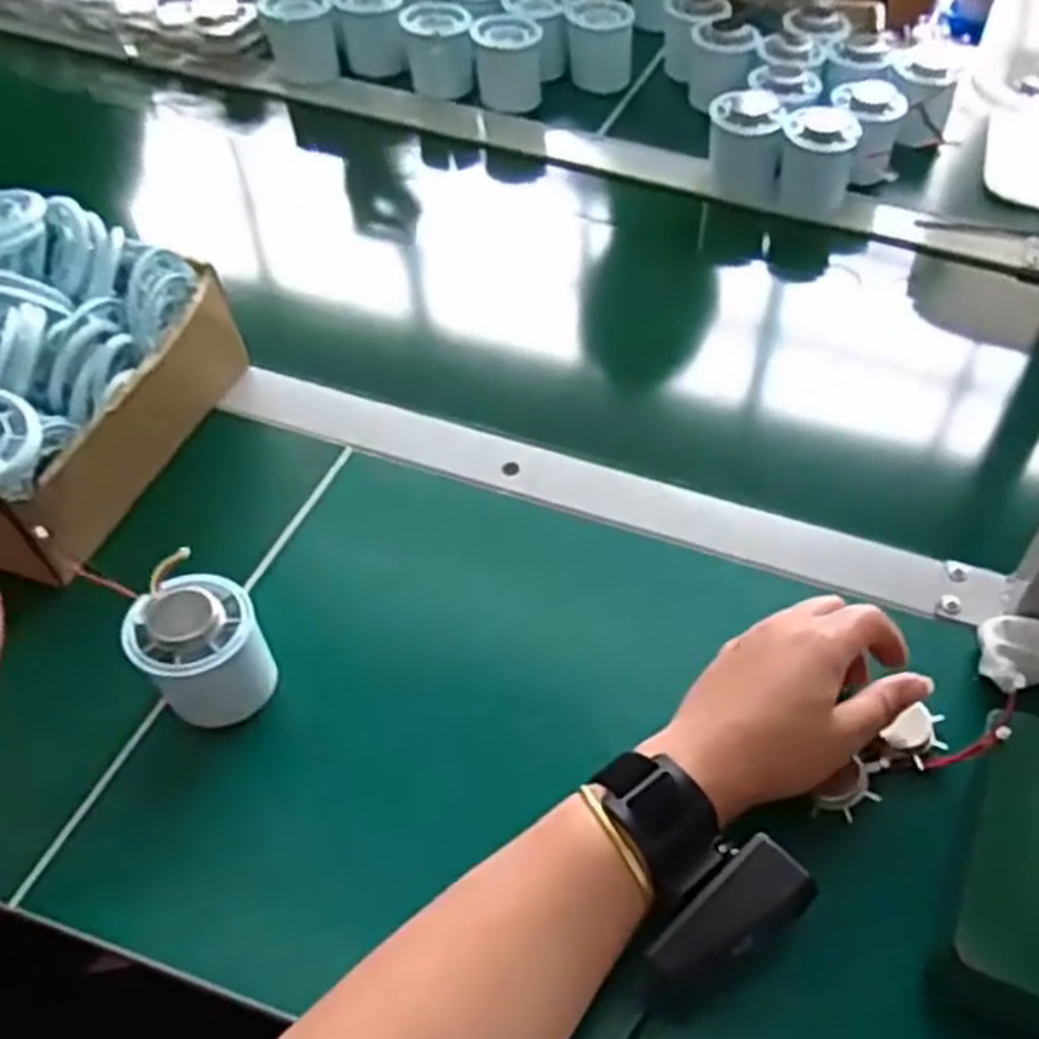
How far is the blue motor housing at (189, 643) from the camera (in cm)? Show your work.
Edge pixels: (162, 583), (248, 721)
Real span ≈ 7.6 cm
Span in the image = √((248 - 162)² + (721 - 583)²) = 163 px
Focal length ≈ 960 px
Depth = focal length × real span / span in the image = 960 × 7.6 / 163 = 44.8 cm
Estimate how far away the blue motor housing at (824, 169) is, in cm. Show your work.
Edge pixels: (819, 104), (819, 220)
Real span ≈ 8.6 cm
Span in the image = 220 - 104 = 116 px
Depth = focal length × real span / span in the image = 960 × 8.6 / 116 = 71.2 cm
